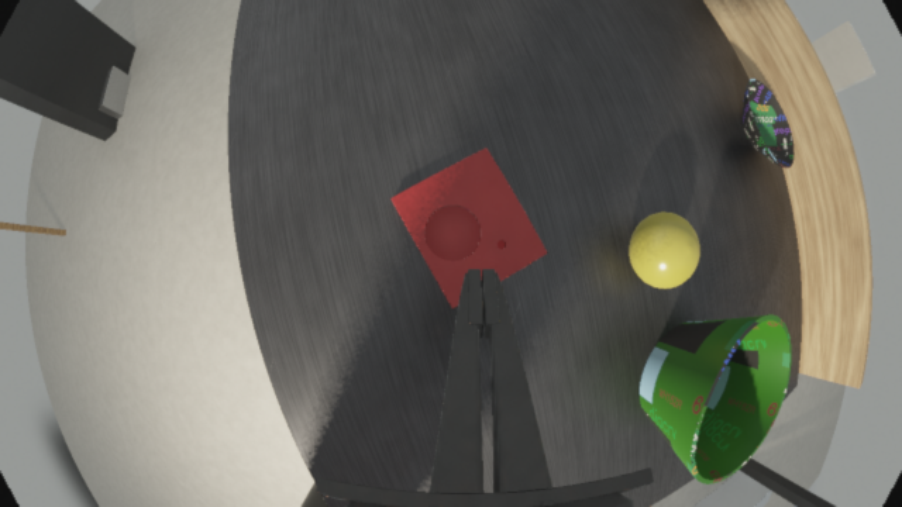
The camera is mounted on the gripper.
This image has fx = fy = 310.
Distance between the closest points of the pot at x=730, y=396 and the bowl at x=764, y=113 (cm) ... 19.4 centimetres
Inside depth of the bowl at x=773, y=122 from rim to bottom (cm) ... 3.6 centimetres
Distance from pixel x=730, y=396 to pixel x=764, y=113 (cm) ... 34.6 centimetres
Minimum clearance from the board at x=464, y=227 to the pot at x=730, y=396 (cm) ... 13.2 centimetres
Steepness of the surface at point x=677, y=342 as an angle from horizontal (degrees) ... 80 deg
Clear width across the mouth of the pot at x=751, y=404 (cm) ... 12.7 centimetres
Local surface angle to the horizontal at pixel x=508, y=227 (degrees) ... 0 deg
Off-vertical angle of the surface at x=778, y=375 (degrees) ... 10 deg
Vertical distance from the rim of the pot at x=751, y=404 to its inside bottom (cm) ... 8.3 centimetres
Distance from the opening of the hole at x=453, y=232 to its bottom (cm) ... 0.5 centimetres
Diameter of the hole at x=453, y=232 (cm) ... 3.8 centimetres
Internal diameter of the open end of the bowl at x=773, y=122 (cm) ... 10.9 centimetres
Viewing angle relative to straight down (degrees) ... 3 deg
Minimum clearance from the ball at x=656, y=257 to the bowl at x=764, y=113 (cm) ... 18.1 centimetres
